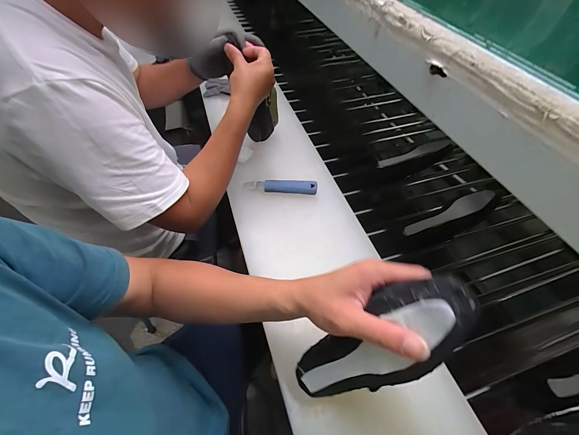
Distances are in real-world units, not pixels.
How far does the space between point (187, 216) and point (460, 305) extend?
39.7cm

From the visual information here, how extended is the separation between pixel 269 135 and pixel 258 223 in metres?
0.26

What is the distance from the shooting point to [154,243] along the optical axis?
64.2 cm

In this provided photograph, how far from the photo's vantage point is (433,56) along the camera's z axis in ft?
1.11

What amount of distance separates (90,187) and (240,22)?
4.729ft

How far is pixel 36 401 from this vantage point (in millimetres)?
192

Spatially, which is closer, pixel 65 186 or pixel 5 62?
pixel 5 62

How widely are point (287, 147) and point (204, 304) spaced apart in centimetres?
44.3

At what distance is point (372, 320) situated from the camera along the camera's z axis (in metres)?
0.25

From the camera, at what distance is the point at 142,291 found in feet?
1.14

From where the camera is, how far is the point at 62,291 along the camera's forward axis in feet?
0.85

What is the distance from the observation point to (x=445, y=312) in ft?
0.71

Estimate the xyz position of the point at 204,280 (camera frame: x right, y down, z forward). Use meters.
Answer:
(-0.113, 0.083, 0.360)

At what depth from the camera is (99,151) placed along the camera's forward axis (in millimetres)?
340

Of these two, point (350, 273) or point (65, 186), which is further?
point (65, 186)

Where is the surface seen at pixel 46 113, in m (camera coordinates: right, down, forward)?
(-0.262, -0.111, 0.293)

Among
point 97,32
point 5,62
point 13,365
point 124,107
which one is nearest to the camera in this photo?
point 13,365

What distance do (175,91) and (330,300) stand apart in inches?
24.86

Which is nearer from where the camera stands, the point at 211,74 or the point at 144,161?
the point at 144,161

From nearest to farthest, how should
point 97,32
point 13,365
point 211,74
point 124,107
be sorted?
point 13,365 → point 124,107 → point 97,32 → point 211,74

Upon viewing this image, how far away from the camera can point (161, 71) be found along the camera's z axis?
2.037 ft

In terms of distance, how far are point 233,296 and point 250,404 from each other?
0.84 m

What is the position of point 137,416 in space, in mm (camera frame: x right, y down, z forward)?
(-148, 194, 265)
